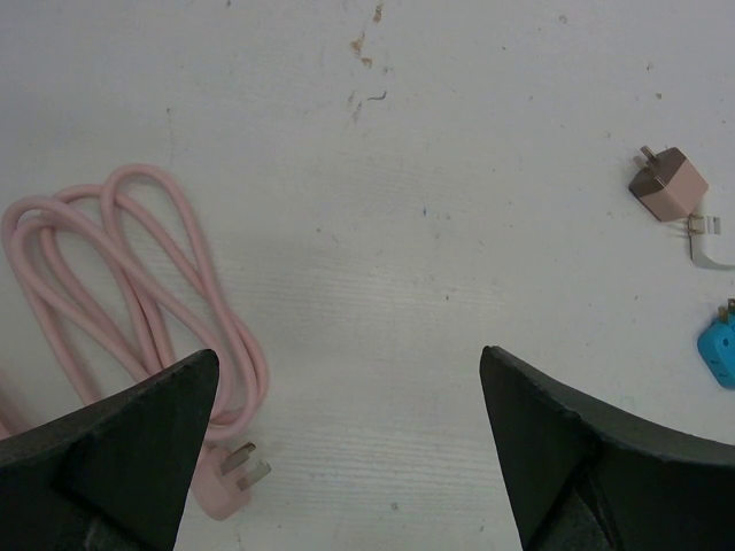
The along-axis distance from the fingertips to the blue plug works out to 11.3 centimetres.
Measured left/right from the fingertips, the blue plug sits 27.9 centimetres right.
